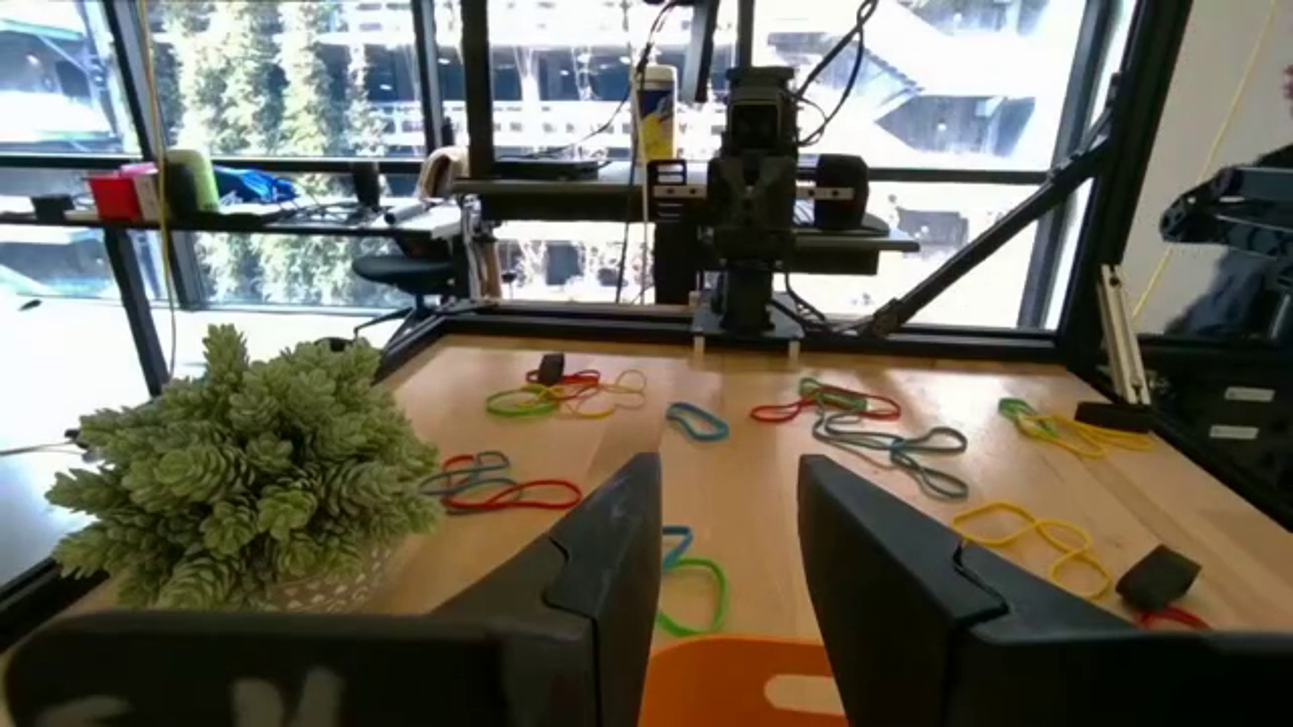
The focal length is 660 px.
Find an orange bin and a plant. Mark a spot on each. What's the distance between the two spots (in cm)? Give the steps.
Orange bin: pixel (712, 673), depth: about 22.3 cm
Plant: pixel (253, 485), depth: about 26.3 cm
Gap in the image plane: about 19.1 cm
Depth gap = 26.3 - 22.3 = 4.0 cm
Distance = sqrt(gap in the image plane^2 + depth gap^2) = sqrt(19.1^2 + 4.0^2) = 19.5 cm
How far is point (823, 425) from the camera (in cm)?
56.8
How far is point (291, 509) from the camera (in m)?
0.260
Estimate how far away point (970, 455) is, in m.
0.520
